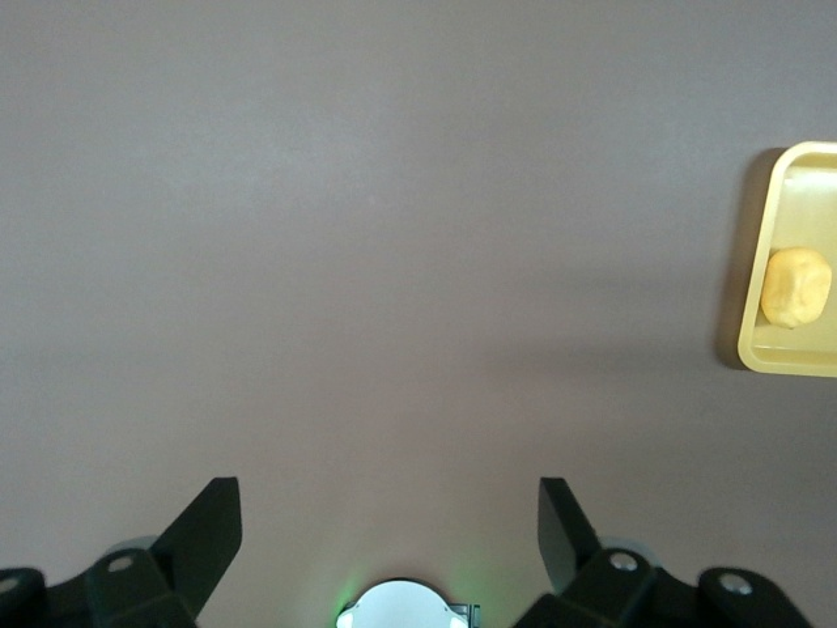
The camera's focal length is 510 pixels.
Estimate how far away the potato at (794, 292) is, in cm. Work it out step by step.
True size ≈ 9.2 cm
Edges: (787, 327), (804, 248)
Size in pixels = √((804 - 787)² + (327 - 248)²) = 81 px
Depth = focal length · true size / size in pixels = 510 · 9.2 / 81 = 57.9 cm
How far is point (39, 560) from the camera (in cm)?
76.6
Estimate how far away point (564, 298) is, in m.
0.620
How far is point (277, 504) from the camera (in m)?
0.714
